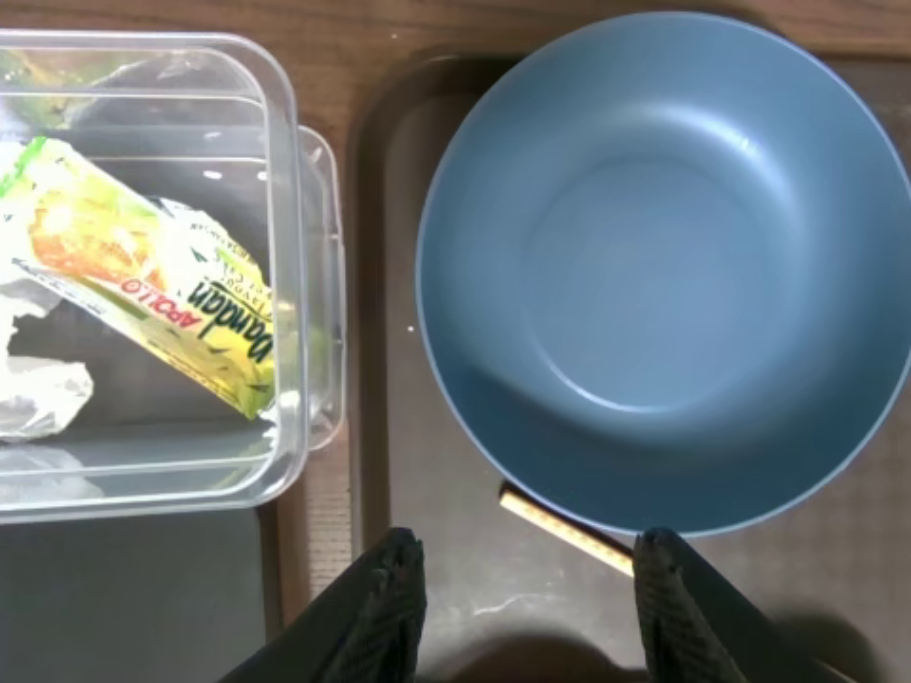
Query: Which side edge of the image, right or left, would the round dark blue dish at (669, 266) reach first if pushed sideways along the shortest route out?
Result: right
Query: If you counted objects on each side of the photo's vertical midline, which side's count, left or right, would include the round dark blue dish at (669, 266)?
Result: right
